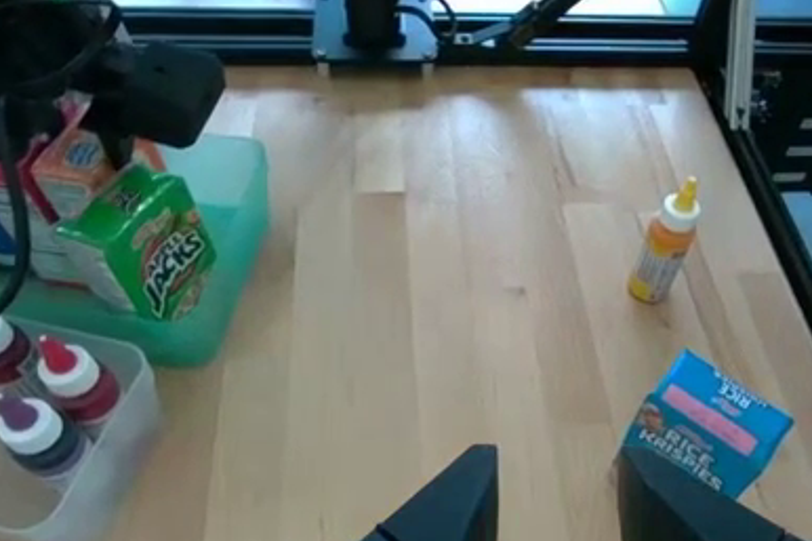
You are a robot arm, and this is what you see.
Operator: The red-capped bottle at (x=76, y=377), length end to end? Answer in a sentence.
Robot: In real life, the red-capped bottle at (x=76, y=377) is about 2.2 in long.
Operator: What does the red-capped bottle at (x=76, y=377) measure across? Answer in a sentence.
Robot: The span of the red-capped bottle at (x=76, y=377) from edge to edge is 1.2 in.
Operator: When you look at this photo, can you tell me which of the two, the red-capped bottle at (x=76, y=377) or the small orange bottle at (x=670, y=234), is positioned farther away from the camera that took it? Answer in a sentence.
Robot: Depth comparison of the red-capped bottle at (x=76, y=377) and the small orange bottle at (x=670, y=234): the farther is the small orange bottle.
